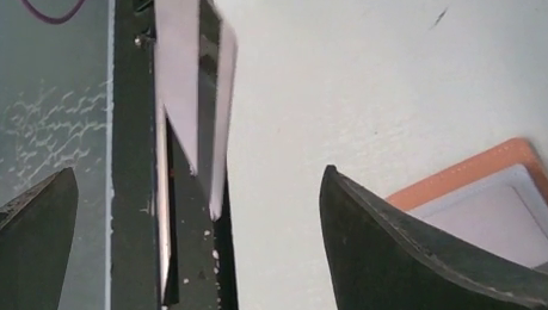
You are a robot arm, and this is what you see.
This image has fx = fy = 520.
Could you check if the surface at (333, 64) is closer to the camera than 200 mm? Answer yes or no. no
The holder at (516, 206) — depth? about 245 mm
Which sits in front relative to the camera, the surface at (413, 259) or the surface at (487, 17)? the surface at (413, 259)
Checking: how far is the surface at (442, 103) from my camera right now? about 291 mm
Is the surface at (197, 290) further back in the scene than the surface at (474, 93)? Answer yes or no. yes
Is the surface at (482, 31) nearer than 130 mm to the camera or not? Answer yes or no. no
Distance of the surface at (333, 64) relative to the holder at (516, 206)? about 141 mm
